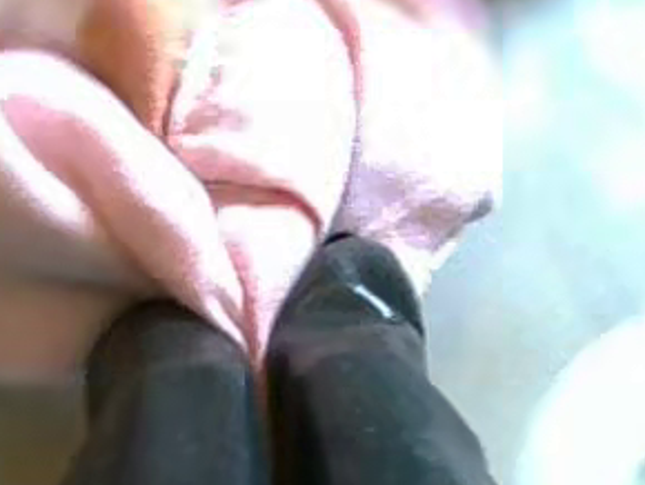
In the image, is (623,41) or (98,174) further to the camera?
(623,41)

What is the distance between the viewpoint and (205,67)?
94mm

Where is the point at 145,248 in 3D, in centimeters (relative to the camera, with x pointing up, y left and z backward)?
(-0.1, 1.6, -7.8)

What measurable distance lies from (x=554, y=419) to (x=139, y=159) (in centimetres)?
8.1

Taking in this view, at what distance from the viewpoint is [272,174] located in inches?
3.45

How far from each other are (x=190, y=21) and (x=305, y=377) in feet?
0.144

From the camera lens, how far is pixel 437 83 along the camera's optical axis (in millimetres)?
129

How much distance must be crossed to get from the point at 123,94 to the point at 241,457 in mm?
42

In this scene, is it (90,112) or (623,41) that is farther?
(623,41)

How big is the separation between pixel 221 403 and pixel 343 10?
2.55 inches

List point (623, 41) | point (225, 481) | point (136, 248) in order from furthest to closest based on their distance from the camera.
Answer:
point (623, 41) > point (136, 248) > point (225, 481)

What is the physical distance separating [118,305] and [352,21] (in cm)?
5.2

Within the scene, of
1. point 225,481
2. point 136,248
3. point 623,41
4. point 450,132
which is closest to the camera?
point 225,481

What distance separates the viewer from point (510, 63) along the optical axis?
0.145m

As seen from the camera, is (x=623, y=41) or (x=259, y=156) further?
(x=623, y=41)

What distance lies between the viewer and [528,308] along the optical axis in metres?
0.135

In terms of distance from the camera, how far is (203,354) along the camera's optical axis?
2.80 inches

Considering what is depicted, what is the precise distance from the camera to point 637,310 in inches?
5.74

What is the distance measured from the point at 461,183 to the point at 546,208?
2.0 cm

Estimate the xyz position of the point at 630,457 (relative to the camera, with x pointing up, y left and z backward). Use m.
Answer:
(-0.032, -0.045, -0.138)

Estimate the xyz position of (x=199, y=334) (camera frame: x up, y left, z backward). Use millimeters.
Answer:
(-8, 11, -74)

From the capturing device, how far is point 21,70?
8.3 centimetres

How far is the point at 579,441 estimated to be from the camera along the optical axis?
5.33 inches
